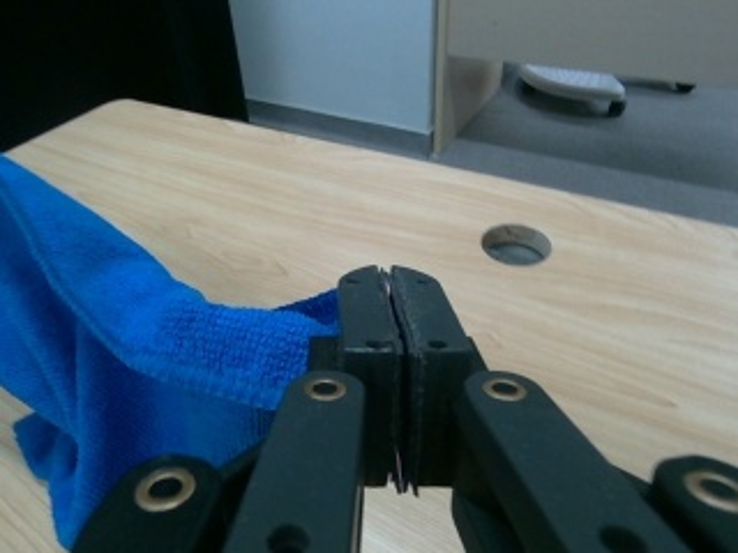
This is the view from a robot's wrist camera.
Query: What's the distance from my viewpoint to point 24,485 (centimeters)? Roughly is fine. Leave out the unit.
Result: 25
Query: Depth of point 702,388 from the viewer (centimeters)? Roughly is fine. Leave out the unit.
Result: 28
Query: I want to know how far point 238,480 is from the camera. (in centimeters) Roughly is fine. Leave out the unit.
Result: 6
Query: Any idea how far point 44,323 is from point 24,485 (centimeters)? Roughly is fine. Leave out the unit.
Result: 12
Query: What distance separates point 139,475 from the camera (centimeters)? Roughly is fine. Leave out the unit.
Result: 6
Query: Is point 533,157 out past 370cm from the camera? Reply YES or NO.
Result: NO
